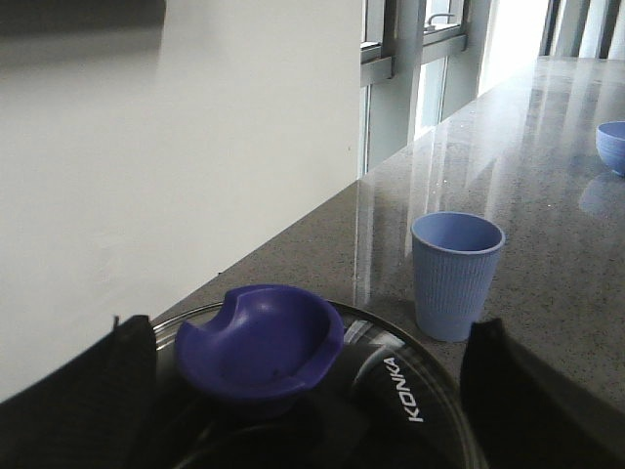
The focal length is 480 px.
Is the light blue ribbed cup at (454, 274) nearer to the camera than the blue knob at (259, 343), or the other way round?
blue knob
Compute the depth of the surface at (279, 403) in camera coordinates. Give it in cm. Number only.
16.3
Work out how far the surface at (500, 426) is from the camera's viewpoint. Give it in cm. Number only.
9.2
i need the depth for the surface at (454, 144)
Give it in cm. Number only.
102.6
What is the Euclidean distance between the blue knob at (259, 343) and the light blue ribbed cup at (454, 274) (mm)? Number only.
284
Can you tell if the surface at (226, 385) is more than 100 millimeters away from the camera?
yes
